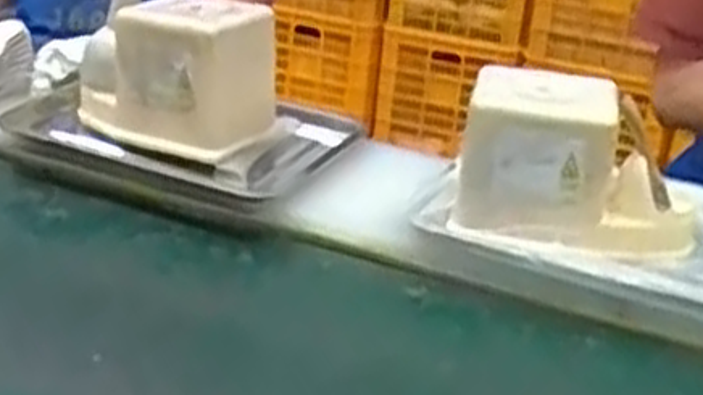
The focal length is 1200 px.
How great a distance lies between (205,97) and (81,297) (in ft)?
0.974

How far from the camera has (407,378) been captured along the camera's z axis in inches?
44.15

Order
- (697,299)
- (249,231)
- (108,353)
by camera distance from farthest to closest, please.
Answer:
(249,231) → (697,299) → (108,353)

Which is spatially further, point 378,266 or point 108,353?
point 378,266

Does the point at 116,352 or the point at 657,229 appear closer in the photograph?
the point at 116,352

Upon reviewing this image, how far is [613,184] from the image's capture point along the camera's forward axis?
1.292 meters

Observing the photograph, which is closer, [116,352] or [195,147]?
[116,352]

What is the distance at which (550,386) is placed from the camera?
1.130 meters

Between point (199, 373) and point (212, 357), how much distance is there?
0.032m

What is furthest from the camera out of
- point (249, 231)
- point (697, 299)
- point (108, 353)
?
point (249, 231)

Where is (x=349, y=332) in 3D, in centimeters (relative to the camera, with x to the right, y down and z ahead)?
(-0.3, 13.3, 118.6)

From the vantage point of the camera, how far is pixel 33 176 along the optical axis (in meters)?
1.439

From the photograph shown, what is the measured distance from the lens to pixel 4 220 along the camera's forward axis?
51.92 inches

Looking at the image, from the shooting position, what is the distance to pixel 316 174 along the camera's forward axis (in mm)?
1412

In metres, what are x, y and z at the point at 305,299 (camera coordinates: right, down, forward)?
(-0.048, 0.105, 1.239)

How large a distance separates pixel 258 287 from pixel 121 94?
322 millimetres

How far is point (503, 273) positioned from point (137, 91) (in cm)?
47.4

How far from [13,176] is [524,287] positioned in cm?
64.6

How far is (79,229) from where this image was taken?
4.374 feet

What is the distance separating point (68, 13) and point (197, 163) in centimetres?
65.9

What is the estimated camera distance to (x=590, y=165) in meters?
1.244

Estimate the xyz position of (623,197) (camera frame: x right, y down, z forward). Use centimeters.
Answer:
(28.6, 0.0, 129.6)

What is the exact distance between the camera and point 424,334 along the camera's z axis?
1197 mm
